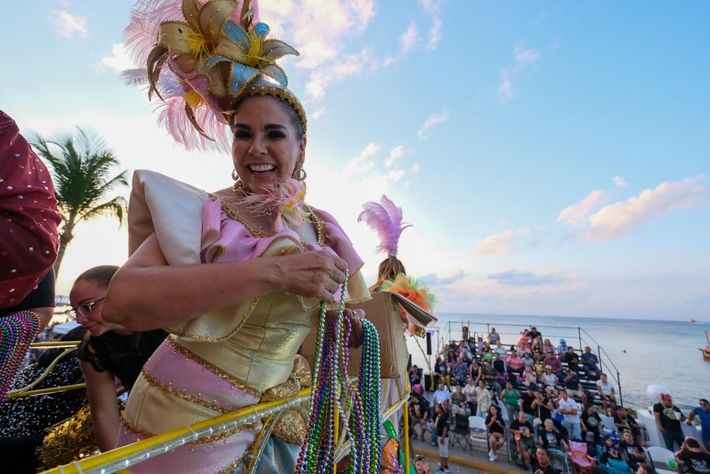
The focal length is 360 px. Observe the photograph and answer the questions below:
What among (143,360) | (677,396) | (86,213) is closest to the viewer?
(143,360)

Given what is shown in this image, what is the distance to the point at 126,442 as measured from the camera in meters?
1.34

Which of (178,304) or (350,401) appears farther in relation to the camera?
(350,401)

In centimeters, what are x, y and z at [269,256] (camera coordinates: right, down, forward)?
(-29, 6, 119)

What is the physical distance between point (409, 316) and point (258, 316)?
2.35m

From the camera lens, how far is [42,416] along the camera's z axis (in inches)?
93.0

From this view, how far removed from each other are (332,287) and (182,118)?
1.42 metres

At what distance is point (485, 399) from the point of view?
1224 cm

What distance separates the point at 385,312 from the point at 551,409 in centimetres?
1048

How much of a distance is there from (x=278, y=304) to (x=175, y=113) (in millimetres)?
1318

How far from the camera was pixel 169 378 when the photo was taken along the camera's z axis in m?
1.32

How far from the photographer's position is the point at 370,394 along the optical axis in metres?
1.65

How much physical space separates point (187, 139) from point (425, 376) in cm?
1612

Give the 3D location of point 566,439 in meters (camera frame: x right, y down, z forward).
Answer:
(5.42, 5.19, 10.06)

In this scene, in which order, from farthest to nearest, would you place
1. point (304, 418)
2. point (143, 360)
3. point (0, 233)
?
point (143, 360) > point (304, 418) > point (0, 233)

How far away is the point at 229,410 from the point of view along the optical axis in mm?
1334

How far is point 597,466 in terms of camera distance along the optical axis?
9233 millimetres

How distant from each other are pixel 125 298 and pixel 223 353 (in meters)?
0.46

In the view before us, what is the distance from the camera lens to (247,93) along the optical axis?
5.16ft

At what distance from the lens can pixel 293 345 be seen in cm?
157

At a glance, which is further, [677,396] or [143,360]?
[677,396]

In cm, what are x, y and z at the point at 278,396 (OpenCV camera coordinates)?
(-32, 65, 153)

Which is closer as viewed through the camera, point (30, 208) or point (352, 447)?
point (30, 208)
